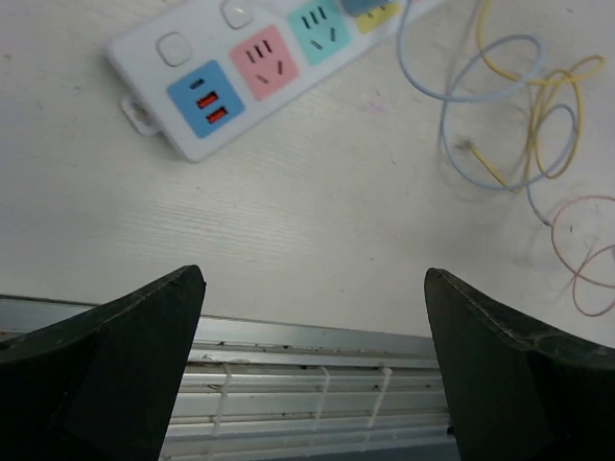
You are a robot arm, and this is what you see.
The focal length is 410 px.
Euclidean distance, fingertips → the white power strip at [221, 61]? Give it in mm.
Roughly 152 millimetres
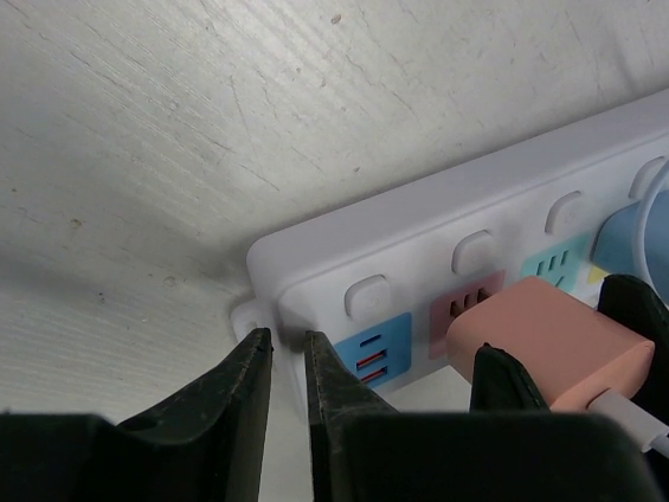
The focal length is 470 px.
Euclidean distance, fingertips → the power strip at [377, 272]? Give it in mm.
Roughly 36 millimetres
